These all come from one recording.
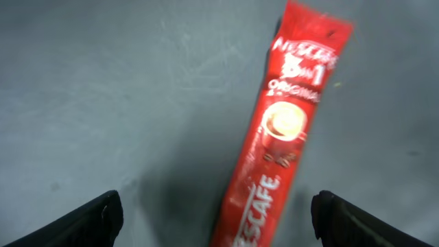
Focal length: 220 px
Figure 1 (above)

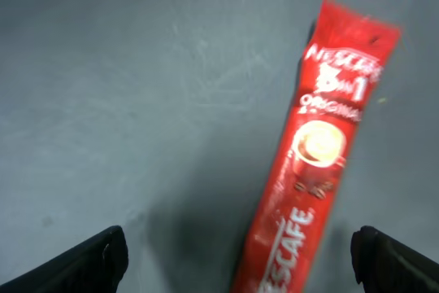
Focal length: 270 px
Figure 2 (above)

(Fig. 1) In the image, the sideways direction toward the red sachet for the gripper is right.
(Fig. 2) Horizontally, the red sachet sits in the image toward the right.
